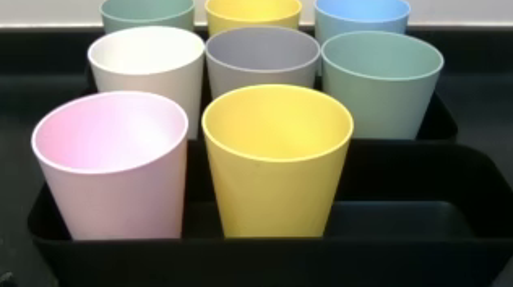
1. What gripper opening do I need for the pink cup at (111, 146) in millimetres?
66 millimetres
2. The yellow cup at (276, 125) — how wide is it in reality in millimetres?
63 millimetres
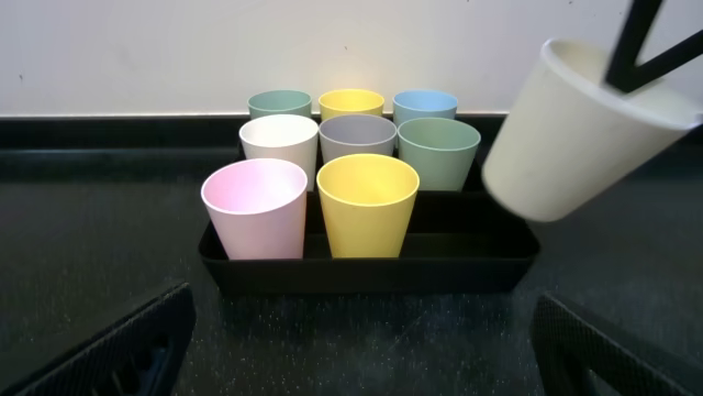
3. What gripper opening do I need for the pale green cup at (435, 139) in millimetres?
65 millimetres
